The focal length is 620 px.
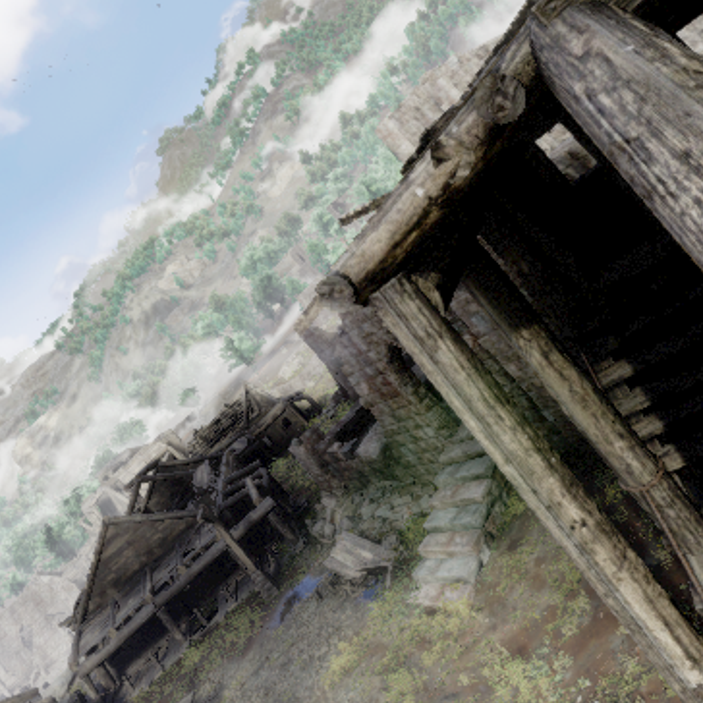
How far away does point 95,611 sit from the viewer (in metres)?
31.1

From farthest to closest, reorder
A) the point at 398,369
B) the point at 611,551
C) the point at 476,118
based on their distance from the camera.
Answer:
the point at 398,369, the point at 611,551, the point at 476,118

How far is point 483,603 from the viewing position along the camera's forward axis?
18.5 m

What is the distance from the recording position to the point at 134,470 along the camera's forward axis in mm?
65277

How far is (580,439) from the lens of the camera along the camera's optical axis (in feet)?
62.4

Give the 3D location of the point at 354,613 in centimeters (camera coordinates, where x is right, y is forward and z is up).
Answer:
(-15, 2207, -836)

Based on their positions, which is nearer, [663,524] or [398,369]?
[663,524]

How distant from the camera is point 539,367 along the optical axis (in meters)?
7.22

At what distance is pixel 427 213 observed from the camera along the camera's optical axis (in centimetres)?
459

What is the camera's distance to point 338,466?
29.1 meters

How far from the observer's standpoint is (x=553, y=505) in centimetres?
524

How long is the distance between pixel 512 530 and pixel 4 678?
247ft

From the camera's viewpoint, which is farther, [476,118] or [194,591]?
[194,591]

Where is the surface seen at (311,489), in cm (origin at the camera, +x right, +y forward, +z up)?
(-242, 3509, -722)

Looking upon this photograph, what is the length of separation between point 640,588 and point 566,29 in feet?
13.2

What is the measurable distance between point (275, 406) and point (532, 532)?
38672mm

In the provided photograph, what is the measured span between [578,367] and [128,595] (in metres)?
29.2

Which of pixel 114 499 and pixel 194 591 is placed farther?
pixel 114 499

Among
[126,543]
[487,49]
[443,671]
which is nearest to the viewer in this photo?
[443,671]

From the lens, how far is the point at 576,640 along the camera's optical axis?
15.7 meters

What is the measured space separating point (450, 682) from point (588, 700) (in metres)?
3.65

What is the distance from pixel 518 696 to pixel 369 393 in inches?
421

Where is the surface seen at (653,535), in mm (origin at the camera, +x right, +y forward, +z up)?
(6576, 16111, -3941)
